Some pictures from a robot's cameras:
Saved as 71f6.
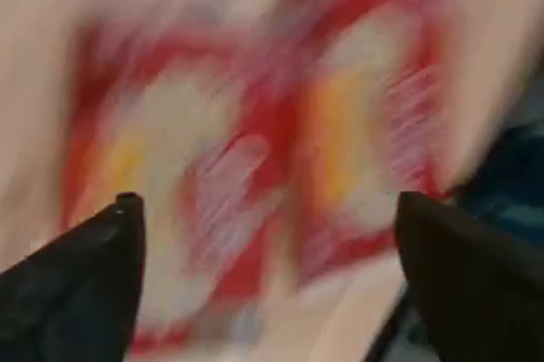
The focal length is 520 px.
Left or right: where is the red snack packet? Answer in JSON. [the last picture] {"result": "right"}
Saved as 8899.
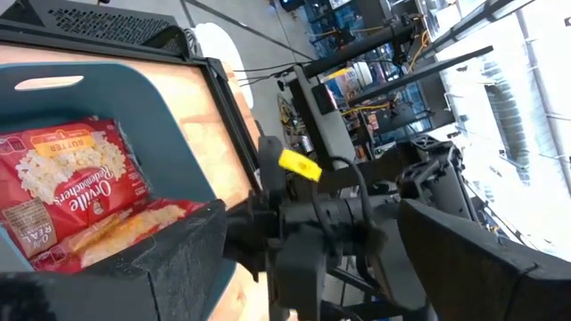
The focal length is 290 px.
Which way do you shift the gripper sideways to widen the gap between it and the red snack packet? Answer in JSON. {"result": "right"}
